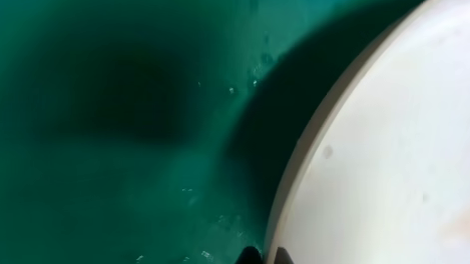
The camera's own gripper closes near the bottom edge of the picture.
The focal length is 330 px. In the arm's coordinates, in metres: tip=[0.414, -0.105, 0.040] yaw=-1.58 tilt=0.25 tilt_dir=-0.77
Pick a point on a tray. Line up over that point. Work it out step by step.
Tray: at (63, 147)
Where the gripper would land: (245, 200)
Error right in the image ≈ -0.066 m
Error up in the image ≈ 0.026 m
Image right, in the arm's axes = (cos(yaw), sin(yaw)) = (cos(-1.58), sin(-1.58)) = (-0.009, -1.000)
Image up, in the arm's axes = (-sin(yaw), cos(yaw)) = (1.000, -0.009)
Move = error right × image right + error up × image up = -0.066 × (-0.009, -1.000) + 0.026 × (1.000, -0.009) = (0.027, 0.066) m
Goal = tip + move = (0.414, -0.105) + (0.027, 0.066) = (0.441, -0.039) m
Length of the move = √(0.027² + 0.066²) = 0.071 m
Lined up already (within 0.02 m)? 0.071 ≥ 0.02, so no
